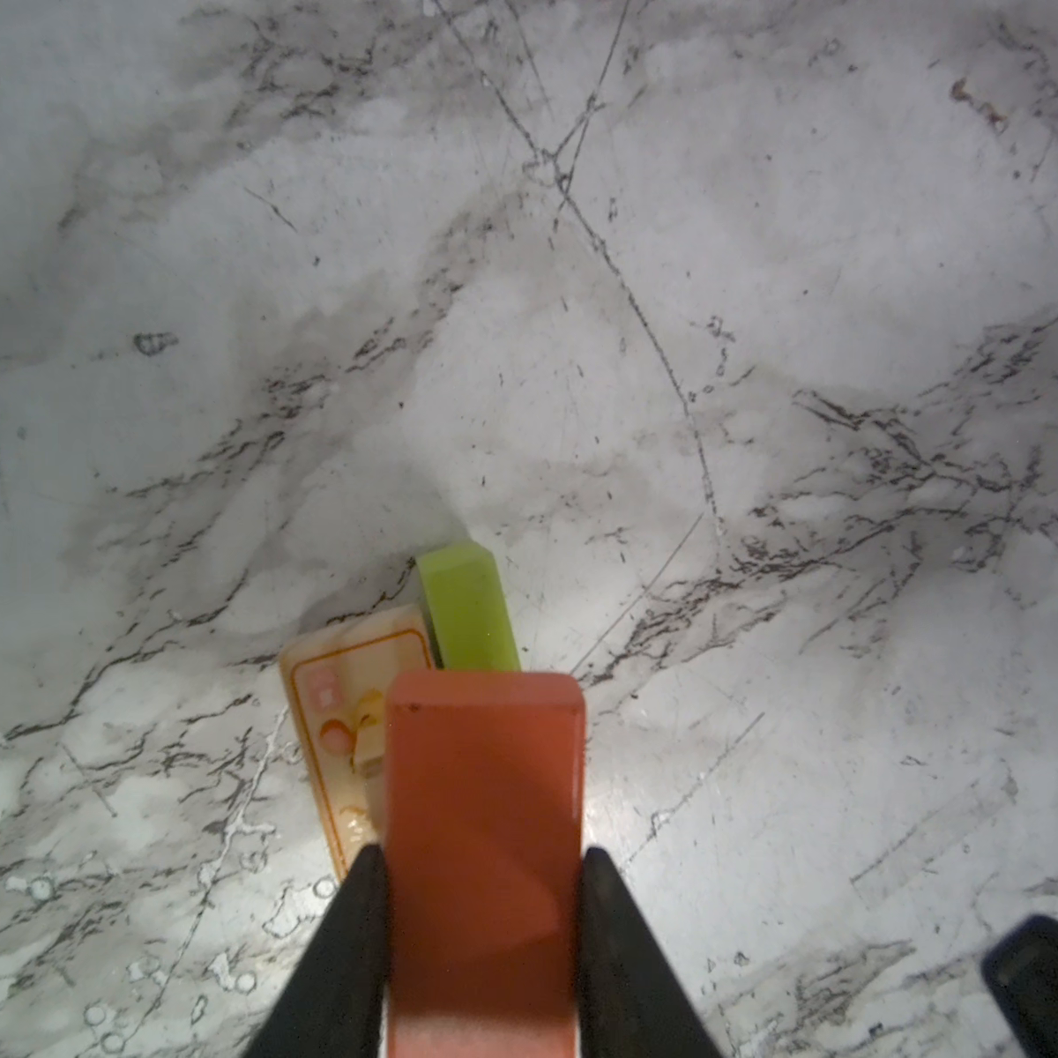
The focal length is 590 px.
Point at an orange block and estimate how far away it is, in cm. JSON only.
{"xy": [486, 733], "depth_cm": 8.6}
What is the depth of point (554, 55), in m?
0.138
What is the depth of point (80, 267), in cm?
12.8
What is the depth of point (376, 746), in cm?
11.4
